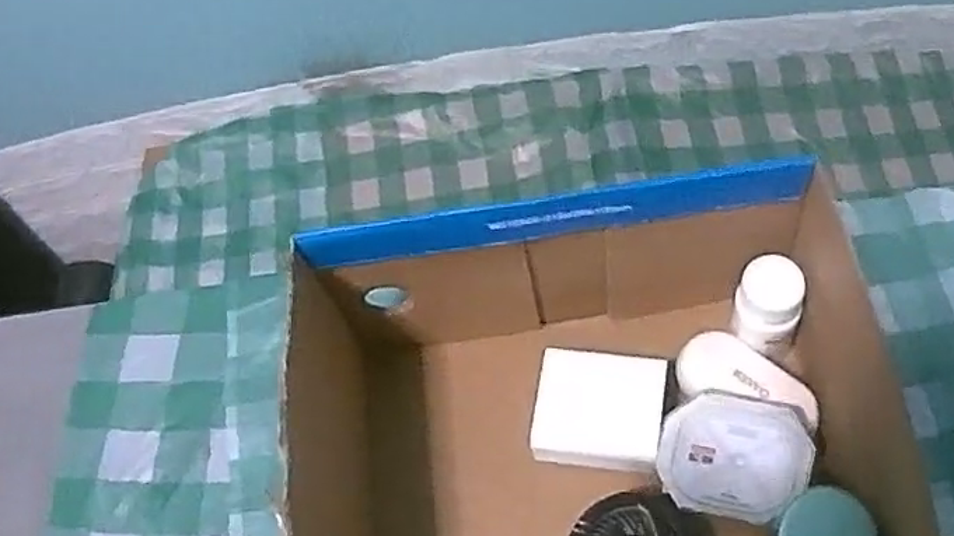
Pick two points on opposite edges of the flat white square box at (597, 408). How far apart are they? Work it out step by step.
True size: about 5.3 cm
Edges: (591, 467), (604, 352)
Apparent size = sqrt((604 - 591)^2 + (467 - 352)^2) = 116 px
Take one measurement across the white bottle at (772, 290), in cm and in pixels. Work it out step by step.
True size: about 4.4 cm
Edges: (753, 348), (784, 255)
Apparent size = sqrt((784 - 753)^2 + (348 - 255)^2) = 98 px
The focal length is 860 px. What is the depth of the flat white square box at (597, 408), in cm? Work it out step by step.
Depth = focal length * true size / apparent size = 860 * 5.3 / 116 = 39.3 cm
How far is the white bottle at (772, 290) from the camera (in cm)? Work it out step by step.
Depth = focal length * true size / apparent size = 860 * 4.4 / 98 = 38.6 cm
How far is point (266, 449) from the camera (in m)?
0.427
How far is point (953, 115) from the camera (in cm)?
83.3
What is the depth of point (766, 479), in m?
0.340
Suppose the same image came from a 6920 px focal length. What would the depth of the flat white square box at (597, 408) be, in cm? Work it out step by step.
Depth = focal length * true size / apparent size = 6920 * 5.3 / 116 = 316.2 cm
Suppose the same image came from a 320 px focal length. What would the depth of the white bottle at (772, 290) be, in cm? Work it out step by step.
Depth = focal length * true size / apparent size = 320 * 4.4 / 98 = 14.4 cm
